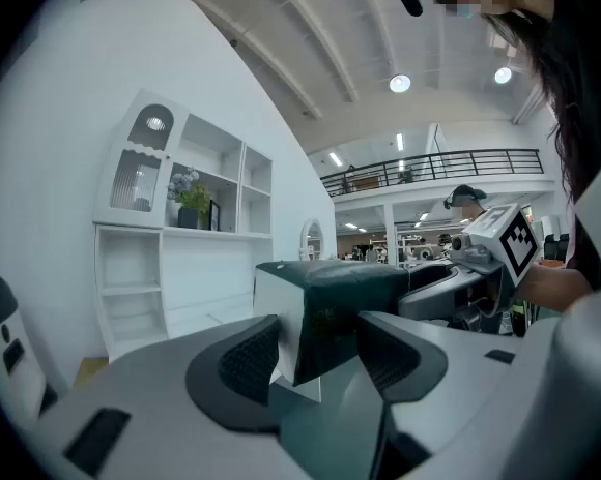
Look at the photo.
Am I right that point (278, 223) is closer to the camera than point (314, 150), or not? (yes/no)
yes
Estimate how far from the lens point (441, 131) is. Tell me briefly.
Estimated at 3.30 metres.
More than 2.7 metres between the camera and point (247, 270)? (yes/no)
no
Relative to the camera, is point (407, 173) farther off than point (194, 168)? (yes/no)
yes
